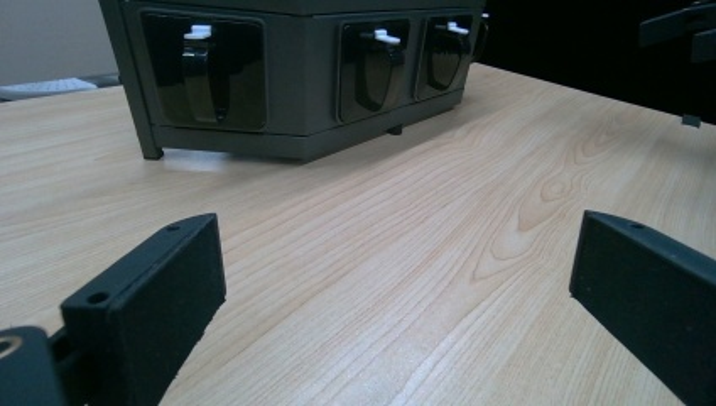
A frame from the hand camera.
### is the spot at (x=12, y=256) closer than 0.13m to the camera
No.

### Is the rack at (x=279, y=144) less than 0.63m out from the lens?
Yes.

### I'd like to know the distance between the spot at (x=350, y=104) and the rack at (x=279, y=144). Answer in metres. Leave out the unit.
0.07

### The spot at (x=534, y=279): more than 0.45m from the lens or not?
No.

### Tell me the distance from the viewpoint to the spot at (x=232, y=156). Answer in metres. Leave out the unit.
0.31

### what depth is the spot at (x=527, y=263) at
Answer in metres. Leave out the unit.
0.23

